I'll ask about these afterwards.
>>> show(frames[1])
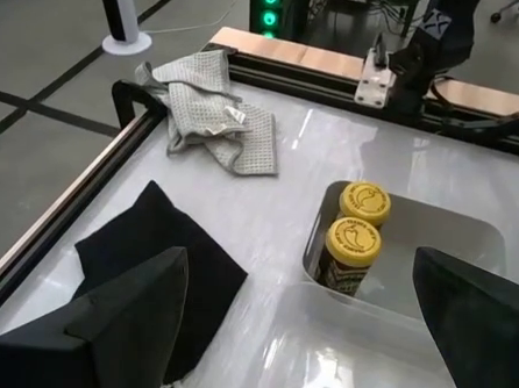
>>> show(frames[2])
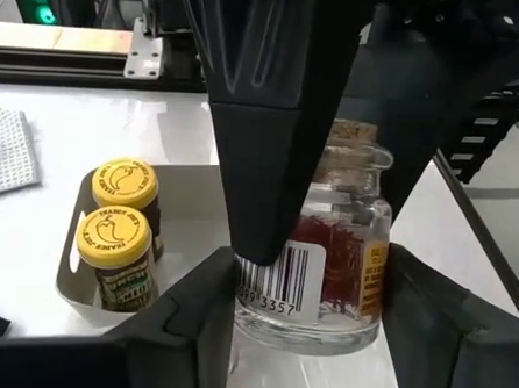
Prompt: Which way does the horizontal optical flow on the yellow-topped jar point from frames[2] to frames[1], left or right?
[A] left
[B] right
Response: B

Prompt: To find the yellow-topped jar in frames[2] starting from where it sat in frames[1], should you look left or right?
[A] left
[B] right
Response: A

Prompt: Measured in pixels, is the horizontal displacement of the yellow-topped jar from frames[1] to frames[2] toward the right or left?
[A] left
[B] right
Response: A

